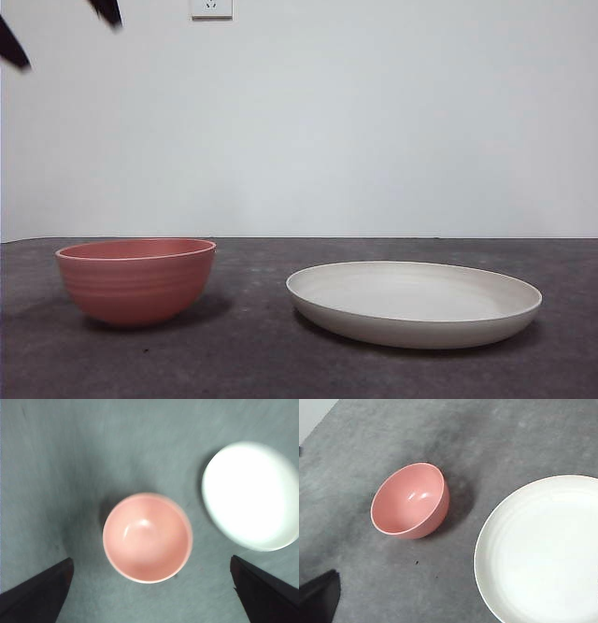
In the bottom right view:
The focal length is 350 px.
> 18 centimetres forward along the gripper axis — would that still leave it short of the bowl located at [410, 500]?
Yes.
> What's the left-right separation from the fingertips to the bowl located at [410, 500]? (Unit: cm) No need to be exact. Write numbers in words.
Nine centimetres to the left.
